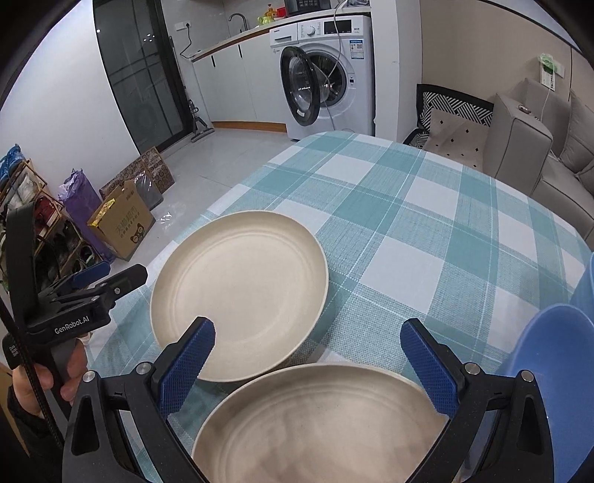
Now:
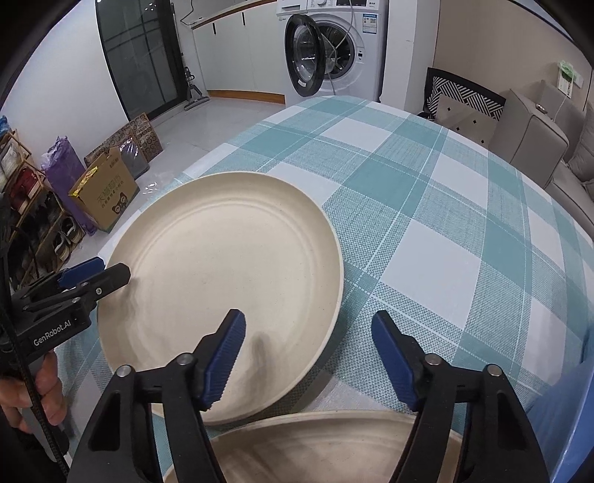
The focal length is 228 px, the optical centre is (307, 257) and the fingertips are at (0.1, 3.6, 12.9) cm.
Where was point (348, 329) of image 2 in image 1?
[336, 316]
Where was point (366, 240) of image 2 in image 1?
[349, 255]
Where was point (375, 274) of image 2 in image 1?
[355, 278]
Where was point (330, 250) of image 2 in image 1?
[320, 263]
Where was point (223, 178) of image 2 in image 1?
[240, 216]
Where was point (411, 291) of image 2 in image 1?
[383, 288]
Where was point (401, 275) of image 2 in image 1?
[376, 277]
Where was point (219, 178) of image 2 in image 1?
[236, 216]
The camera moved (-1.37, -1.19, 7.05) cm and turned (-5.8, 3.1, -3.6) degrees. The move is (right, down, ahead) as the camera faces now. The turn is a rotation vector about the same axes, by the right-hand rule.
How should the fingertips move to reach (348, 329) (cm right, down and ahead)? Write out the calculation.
Same point in image 1: (336, 316)
Lens distortion: small
Without the rotation = (336, 316) rotated by (5.8, -3.1, 3.6) degrees = (320, 293)
Shift in y = 293 - 329 = -36 px
Pixels from centre = 293 - 257 = 36 px
Depth = (focal length × move down - pixels from centre × move ahead) / shift = (228 × (-1.19) - 36 × 7.05) / (-36) = (-271.32 - 253.8) / (-36) = -525.12 / (-36) = 14.6 cm
Right of the camera ≈ 2.7 cm
Down from the camera ≈ 4.8 cm
Offset = (right, down, depth) - fingertips = (2.7, 4.8, 14.6) - (0.1, 3.6, 12.9) = (2.6, 1.2, 1.7) cm
Between the fingers? maybe
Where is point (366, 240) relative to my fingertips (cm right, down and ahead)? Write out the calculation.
Same point in image 1: (349, 255)
Lens distortion: small
Without the rotation = (349, 255) rotated by (5.8, -3.1, 3.6) degrees = (337, 234)
Shift in x = 337 - 366 = -29 px
Pixels from centre = 337 - 307 = 30 px
Depth = (focal length × move right - pixels from centre × move ahead) / shift = (228 × (-1.37) - 30 × 7.05) / (-29) = (-312.36 - 211.5) / (-29) = -523.86 / (-29) = 18.1 cm
Right of the camera = (x - centre x) × depth / focal length = (366 - 307) × 18.1 / 228 = 4.7 cm
Down from the camera = (y - centre y) × depth / focal length = (240 - 257) × 18.1 / 228 = -1.3 cm
Offset = (right, down, depth) - fingertips = (4.7, -1.3, 18.1) - (0.1, 3.6, 12.9) = (4.6, -4.9, 5.2) cm
Between the fingers? no
